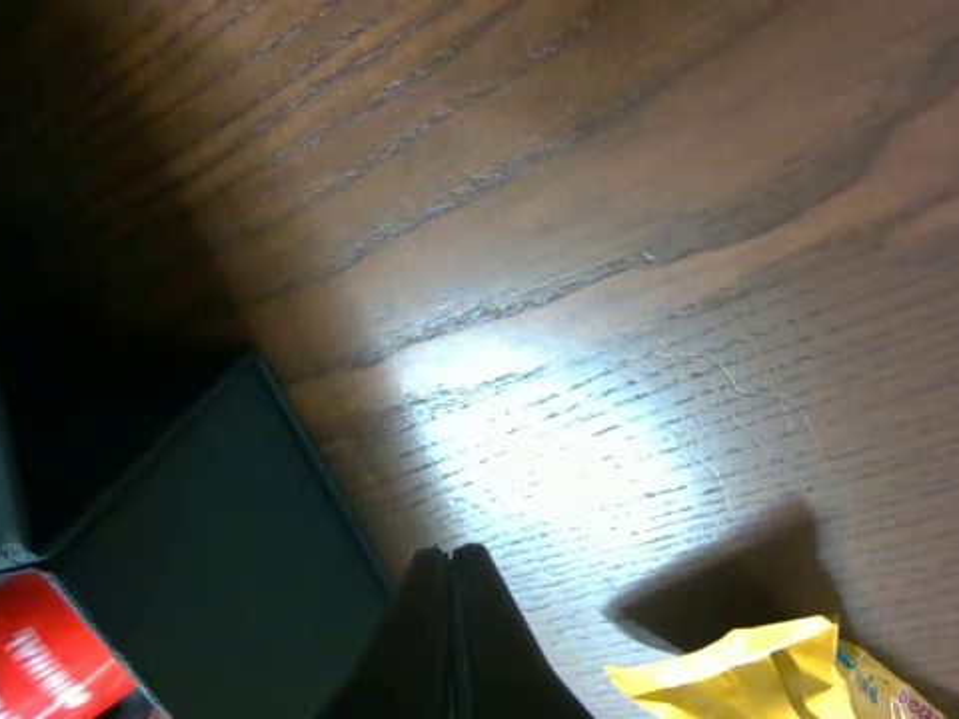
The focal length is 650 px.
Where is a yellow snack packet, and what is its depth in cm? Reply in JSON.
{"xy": [778, 672], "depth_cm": 16.7}
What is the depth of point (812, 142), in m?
0.13
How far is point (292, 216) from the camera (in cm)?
15.6
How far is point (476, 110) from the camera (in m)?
0.14
